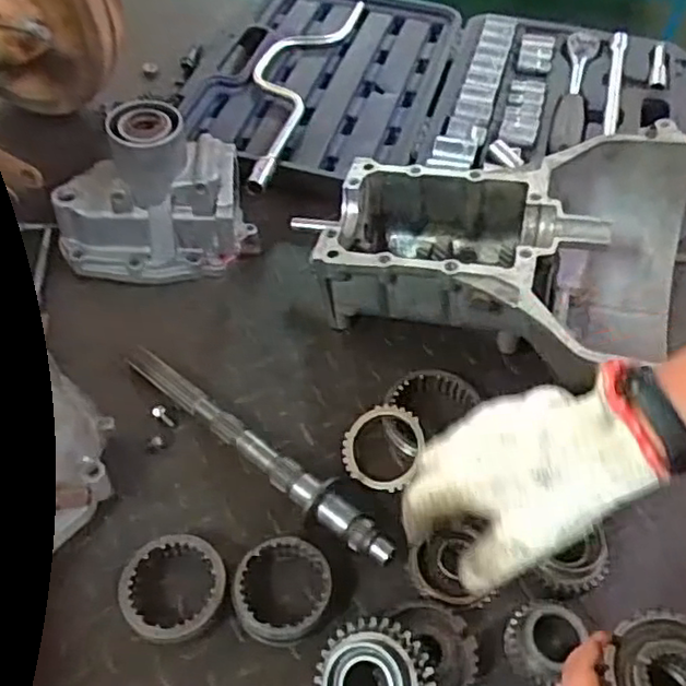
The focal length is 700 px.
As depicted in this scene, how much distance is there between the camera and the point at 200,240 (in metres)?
0.673

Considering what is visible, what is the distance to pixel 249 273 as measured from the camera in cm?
68.9

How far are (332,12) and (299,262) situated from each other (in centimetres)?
43.0

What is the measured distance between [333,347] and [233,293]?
0.381 ft

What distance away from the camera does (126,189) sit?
635 mm

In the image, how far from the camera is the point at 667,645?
0.302 meters

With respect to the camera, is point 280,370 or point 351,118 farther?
point 351,118

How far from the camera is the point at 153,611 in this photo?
0.486 metres

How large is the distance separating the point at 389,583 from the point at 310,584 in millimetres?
60

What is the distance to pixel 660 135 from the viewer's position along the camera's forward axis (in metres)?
0.618

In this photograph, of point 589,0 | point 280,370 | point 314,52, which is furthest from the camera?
point 589,0

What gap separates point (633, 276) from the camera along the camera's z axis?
0.655 metres

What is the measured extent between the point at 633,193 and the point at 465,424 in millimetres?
330

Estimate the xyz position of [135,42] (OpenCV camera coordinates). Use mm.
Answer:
(-261, -379, 881)

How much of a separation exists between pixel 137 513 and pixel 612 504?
1.118 ft

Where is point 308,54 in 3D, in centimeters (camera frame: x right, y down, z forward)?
(-4.4, -36.7, 89.0)

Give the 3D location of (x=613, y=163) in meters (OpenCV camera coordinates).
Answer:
(0.243, -0.162, 0.630)

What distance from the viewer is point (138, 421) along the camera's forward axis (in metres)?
0.579

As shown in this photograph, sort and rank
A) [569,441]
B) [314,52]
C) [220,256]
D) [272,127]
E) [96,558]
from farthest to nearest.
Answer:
[314,52] > [272,127] > [220,256] > [96,558] > [569,441]

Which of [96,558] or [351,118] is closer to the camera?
[96,558]

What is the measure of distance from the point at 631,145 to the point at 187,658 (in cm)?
55.2

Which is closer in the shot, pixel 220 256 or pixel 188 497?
pixel 188 497

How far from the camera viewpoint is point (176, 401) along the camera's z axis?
58.6cm
